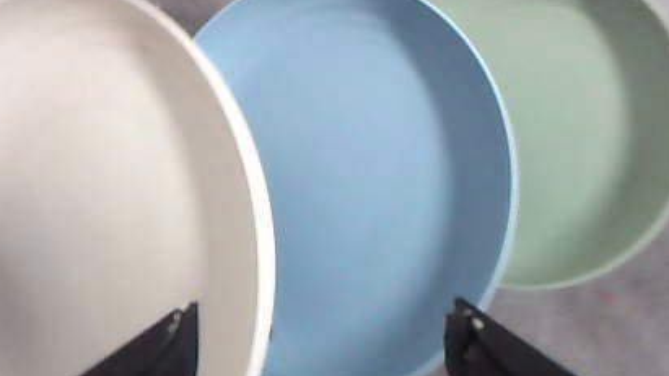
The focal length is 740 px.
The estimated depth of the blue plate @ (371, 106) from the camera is 14.0 inches.
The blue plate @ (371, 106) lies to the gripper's right.
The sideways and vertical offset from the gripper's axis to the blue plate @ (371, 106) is 0.9 inches right and 0.8 inches down.
